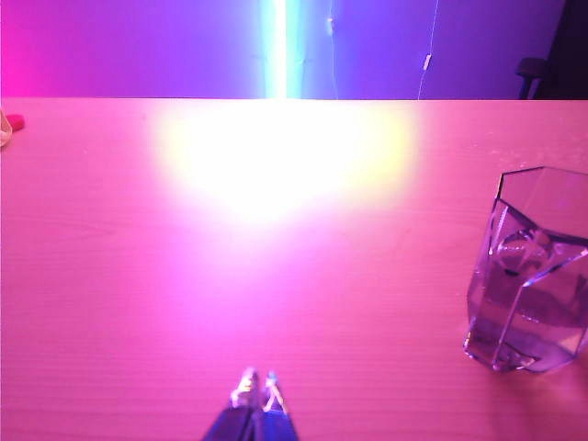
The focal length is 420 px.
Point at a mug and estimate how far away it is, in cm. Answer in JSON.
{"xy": [532, 270], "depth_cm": 19.1}
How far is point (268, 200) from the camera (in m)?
0.421
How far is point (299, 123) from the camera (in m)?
0.600
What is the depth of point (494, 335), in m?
0.213
